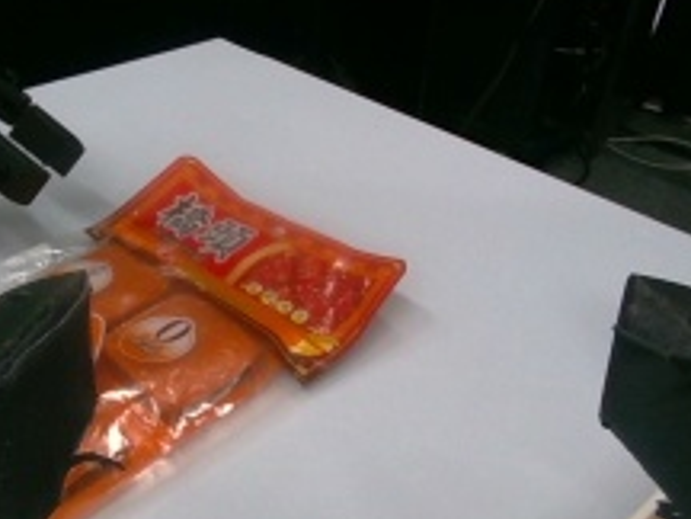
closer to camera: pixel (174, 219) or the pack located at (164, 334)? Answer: The pack located at (164, 334)
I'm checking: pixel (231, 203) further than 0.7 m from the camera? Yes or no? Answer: No
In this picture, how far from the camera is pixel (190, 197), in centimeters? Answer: 44 cm
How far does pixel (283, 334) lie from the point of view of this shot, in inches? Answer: 13 in
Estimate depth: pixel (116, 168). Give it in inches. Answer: 20 in
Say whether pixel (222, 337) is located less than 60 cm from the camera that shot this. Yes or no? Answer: Yes
